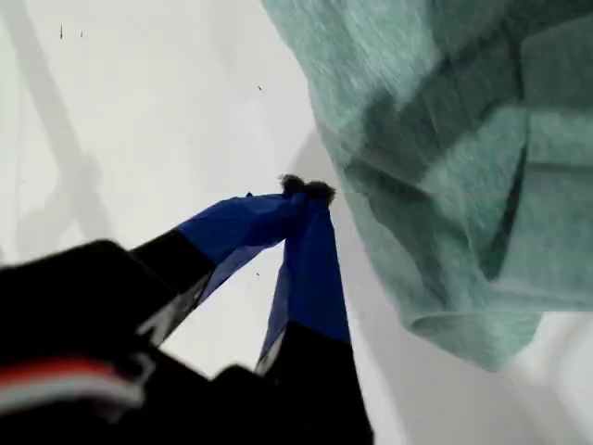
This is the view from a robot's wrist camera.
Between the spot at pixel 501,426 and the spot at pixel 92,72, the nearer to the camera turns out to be the spot at pixel 501,426.
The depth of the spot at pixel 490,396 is 15.6 cm.
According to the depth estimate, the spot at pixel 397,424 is 18.2 cm from the camera.
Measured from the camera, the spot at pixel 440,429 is 17.1 cm away.
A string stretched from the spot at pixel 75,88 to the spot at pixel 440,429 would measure 23.7 cm.
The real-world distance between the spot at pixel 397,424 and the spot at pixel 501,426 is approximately 4.0 cm.
